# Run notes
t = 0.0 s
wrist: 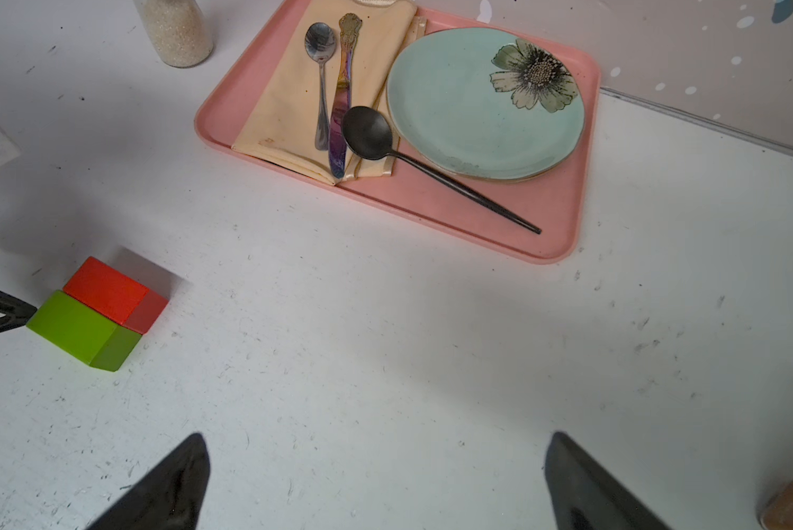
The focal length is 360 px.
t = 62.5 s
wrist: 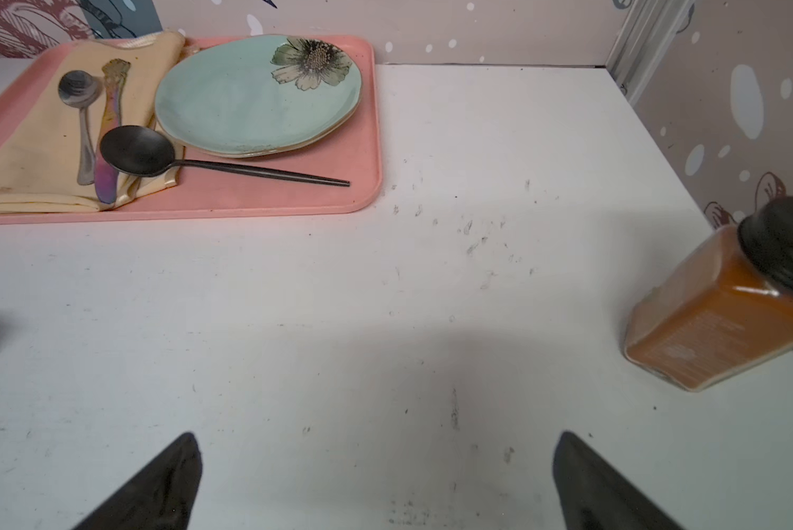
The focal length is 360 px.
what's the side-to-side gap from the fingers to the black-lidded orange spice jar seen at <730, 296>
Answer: 15.6 cm right.
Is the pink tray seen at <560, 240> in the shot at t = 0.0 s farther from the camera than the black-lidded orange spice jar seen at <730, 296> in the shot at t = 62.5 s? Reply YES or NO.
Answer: YES.
